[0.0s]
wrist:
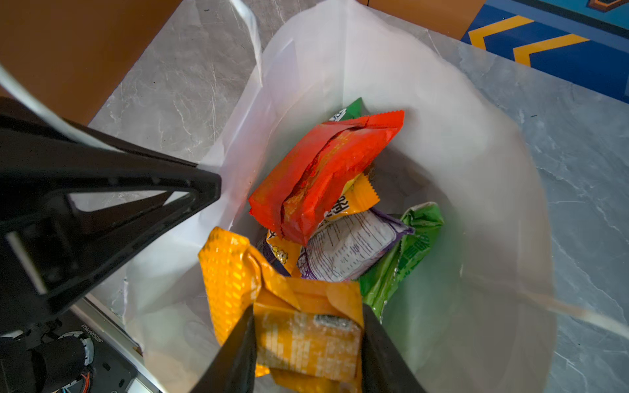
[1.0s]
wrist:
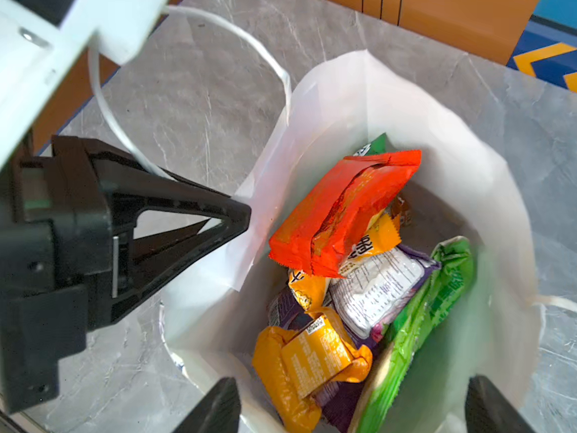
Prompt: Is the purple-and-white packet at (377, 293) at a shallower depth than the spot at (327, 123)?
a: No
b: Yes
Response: b

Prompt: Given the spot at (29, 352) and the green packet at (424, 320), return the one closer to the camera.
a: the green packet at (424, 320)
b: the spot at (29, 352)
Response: b

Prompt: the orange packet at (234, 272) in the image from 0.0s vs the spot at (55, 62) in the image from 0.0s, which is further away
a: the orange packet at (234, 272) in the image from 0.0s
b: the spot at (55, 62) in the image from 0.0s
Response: b

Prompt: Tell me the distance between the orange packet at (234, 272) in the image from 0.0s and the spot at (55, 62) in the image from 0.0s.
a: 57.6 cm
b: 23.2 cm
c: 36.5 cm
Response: a

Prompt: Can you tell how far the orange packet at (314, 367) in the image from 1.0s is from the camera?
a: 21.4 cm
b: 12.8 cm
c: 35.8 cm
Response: a

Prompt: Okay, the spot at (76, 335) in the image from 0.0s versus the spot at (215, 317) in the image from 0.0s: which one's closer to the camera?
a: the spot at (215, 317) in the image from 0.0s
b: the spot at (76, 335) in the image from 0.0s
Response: a

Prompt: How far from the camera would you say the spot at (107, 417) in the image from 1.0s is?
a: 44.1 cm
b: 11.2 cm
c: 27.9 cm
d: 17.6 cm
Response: a

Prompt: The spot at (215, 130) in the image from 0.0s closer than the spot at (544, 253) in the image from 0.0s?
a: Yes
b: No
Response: b

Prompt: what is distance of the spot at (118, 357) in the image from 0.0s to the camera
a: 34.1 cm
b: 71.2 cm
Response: a

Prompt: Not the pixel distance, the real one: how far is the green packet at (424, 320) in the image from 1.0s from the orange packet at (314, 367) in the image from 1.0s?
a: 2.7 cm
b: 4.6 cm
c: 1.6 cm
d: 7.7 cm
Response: d

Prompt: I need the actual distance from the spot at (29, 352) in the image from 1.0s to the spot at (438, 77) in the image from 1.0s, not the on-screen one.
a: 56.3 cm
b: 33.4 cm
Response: a

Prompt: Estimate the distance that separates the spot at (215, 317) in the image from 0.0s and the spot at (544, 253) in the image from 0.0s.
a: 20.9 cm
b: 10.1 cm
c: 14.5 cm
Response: c

